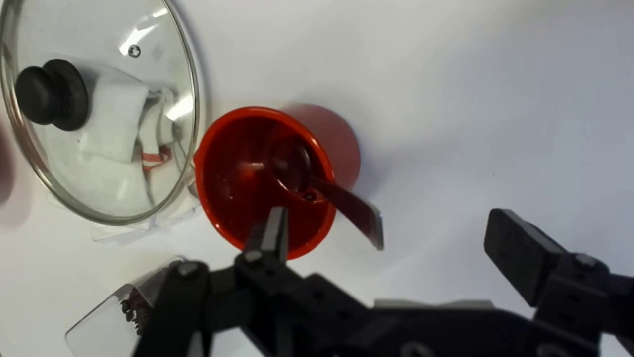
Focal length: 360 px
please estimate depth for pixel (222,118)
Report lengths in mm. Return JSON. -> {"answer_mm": 196}
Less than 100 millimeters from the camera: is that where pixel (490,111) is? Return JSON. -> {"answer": false}
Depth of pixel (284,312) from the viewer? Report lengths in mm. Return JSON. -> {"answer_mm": 94}
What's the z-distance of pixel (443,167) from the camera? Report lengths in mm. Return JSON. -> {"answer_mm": 244}
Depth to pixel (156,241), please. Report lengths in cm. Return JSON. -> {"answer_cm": 37.1}
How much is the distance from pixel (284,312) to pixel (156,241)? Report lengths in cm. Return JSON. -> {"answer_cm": 31.9}
